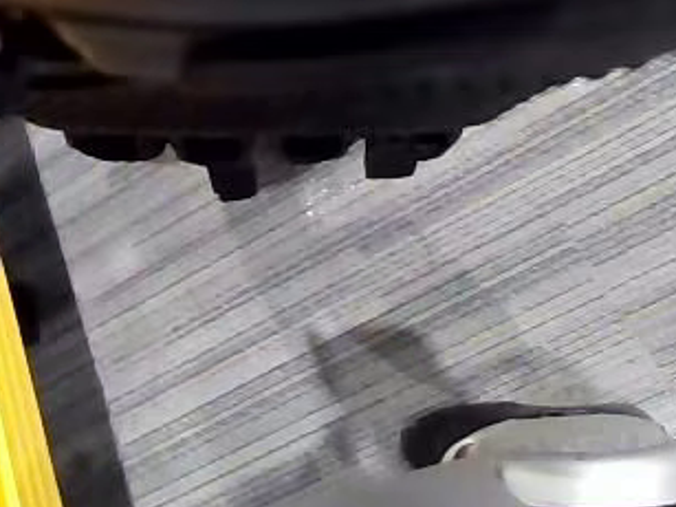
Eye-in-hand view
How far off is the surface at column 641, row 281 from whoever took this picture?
59.1 cm
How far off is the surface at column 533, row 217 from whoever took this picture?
61.7 cm
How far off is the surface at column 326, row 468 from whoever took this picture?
59.6 cm
